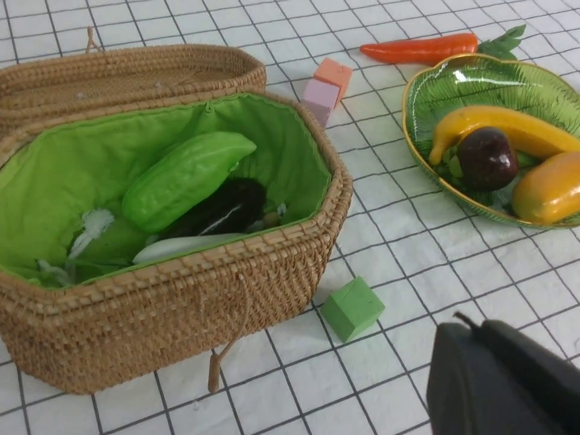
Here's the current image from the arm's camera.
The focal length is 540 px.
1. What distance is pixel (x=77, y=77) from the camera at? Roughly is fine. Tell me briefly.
The depth of pixel (x=77, y=77) is 21 inches.
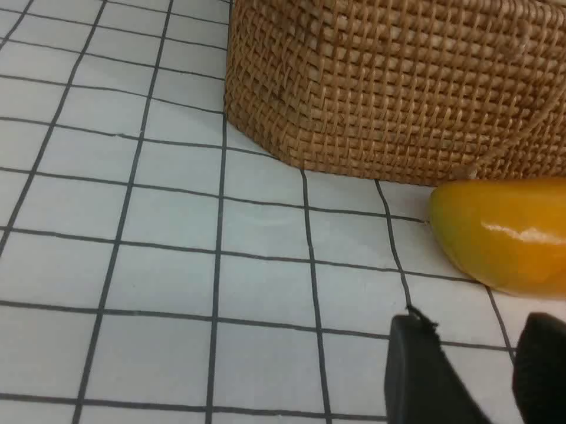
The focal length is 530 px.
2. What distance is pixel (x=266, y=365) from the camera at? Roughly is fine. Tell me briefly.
The depth of pixel (x=266, y=365) is 9 inches.
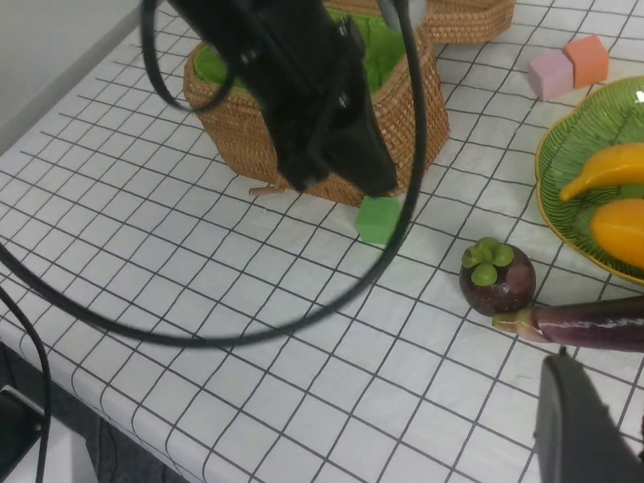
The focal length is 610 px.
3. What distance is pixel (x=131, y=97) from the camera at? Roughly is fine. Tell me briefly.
The depth of pixel (x=131, y=97) is 36 inches.
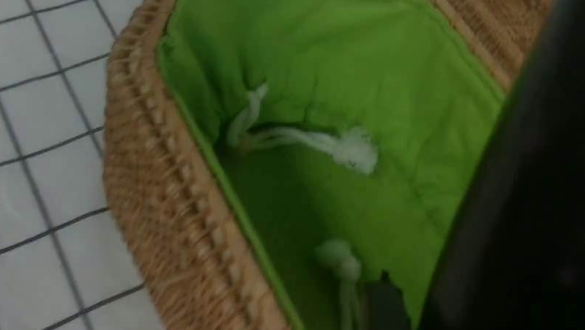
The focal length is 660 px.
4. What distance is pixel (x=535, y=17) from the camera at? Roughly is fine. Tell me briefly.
The depth of pixel (x=535, y=17) is 17 inches.
